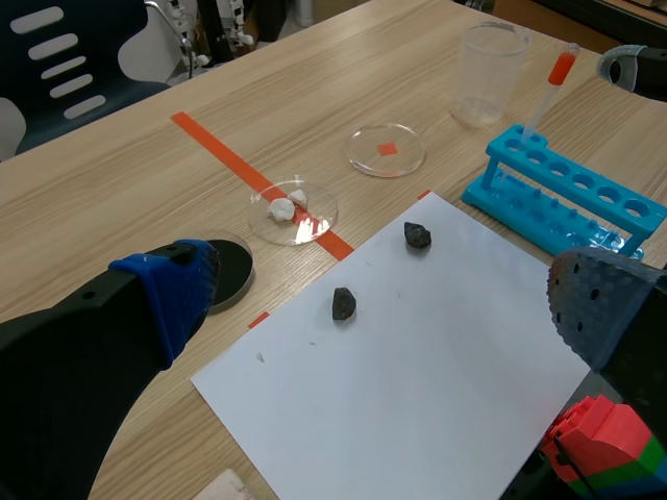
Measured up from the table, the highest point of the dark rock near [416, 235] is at 2 cm.
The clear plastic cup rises 9 cm from the table.
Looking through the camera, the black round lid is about 38 cm away.
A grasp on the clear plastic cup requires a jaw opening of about 7 cm.
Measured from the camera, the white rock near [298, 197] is 42 cm away.
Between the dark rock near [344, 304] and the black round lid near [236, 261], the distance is 11 cm.
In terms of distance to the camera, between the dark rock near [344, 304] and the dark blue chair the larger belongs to the dark blue chair.
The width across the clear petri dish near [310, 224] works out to 9 cm.
